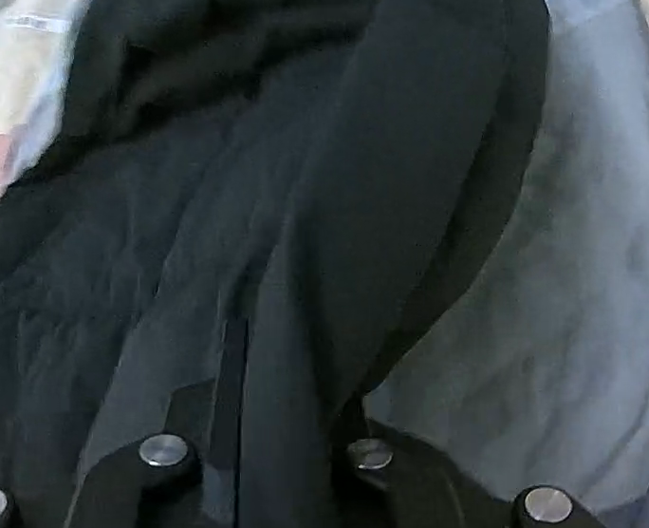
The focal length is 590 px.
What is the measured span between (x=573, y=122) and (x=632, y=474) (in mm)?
165

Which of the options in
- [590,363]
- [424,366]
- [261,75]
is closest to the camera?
[590,363]

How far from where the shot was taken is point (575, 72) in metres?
0.270

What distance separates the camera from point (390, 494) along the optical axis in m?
0.081

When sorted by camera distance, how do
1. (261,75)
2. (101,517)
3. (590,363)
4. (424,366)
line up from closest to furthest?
(101,517) → (590,363) → (424,366) → (261,75)

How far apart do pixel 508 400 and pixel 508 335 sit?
0.097 ft

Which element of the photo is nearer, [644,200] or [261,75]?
[644,200]

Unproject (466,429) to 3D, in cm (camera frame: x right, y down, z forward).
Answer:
(6.5, 7.6, 25.5)

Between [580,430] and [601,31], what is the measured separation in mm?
196

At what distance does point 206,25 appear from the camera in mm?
371

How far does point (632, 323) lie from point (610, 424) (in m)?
0.043

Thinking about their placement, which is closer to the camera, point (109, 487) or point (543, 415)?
point (109, 487)

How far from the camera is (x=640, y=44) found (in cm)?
24.9

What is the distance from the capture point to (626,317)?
226 mm

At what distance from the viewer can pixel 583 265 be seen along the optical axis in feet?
0.801

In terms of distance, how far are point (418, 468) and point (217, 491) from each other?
0.030 metres

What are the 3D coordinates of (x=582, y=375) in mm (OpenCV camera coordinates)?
(111, 50, 232)

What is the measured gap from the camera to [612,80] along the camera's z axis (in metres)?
0.256

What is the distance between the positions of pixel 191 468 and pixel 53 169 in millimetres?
441

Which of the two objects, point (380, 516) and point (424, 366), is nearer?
point (380, 516)

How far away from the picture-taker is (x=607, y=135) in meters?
0.251

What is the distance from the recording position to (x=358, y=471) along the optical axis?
8.8cm

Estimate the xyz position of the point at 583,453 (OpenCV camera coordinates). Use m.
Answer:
(0.109, 0.082, 0.221)
